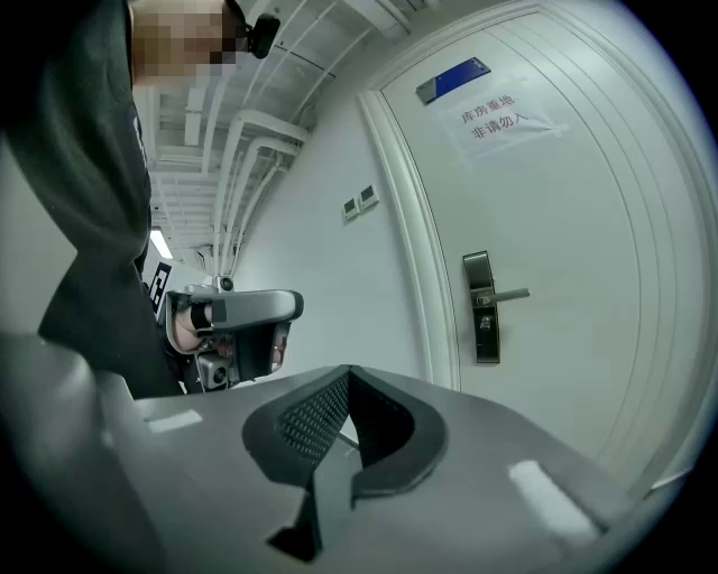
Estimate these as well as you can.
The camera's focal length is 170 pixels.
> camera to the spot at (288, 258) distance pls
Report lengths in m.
1.231 m
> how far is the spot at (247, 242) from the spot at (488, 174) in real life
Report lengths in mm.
2758 mm
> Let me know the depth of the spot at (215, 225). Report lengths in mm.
1640 mm
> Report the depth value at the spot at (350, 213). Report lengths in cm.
74.6 cm
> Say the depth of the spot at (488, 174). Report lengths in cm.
36.2 cm
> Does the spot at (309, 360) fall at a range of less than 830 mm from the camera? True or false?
false
